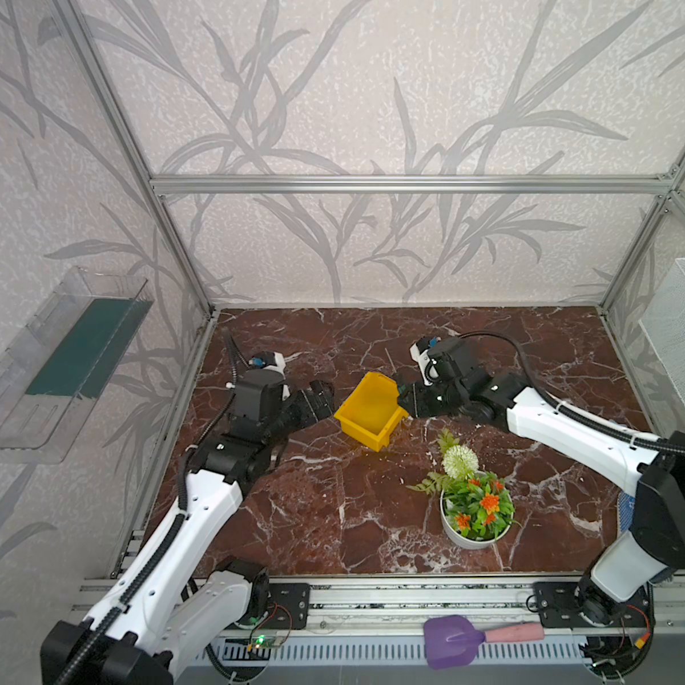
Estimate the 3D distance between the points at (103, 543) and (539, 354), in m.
1.08
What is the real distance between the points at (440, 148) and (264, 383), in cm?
66.0
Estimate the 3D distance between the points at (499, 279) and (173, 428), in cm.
94.7
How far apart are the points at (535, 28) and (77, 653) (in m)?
1.07
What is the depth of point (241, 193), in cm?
100.5
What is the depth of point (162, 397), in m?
1.05
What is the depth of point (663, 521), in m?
0.45
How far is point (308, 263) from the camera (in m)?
1.16
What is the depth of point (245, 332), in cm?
117.4
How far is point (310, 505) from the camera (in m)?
0.87
